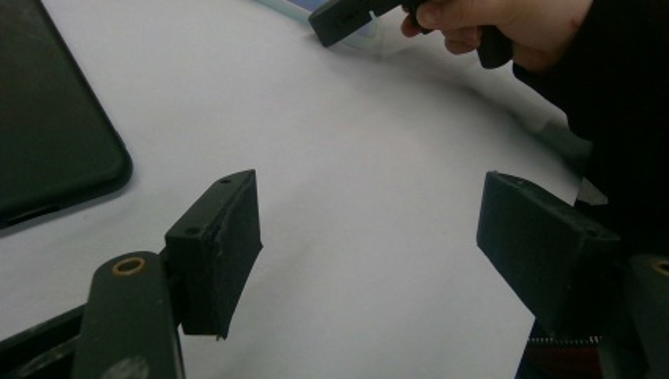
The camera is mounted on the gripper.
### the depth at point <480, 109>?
Estimated at 291 mm.

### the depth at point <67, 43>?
Estimated at 176 mm.

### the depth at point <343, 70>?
Estimated at 249 mm.

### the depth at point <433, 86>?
Estimated at 283 mm.

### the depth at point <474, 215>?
Estimated at 221 mm.

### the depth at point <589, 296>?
Estimated at 74 mm.

